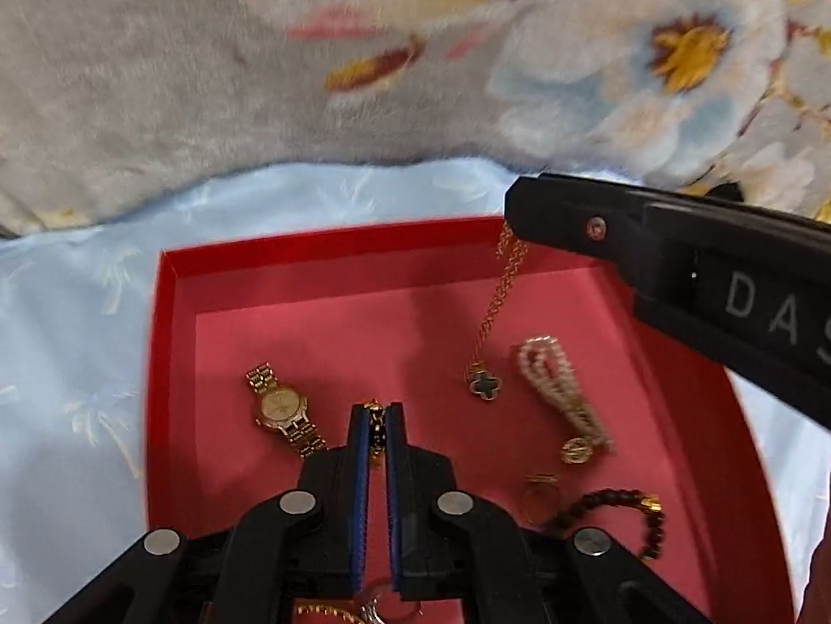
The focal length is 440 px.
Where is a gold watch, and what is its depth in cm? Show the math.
Pixel: (282, 410)
Edges: (269, 429), (301, 394)
Span in the image = sqrt((301 - 269)**2 + (429 - 394)**2) = 47 px
Real span ~ 2.0 cm
Distance from the camera = focal length * real span / span in the image = 440 * 2.0 / 47 = 18.7 cm
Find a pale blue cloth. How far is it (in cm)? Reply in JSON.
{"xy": [42, 355], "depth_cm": 18.8}
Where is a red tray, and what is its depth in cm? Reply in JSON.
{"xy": [374, 312], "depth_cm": 21.7}
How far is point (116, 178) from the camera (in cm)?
24.8
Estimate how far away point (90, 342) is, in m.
0.199
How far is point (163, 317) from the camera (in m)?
0.162
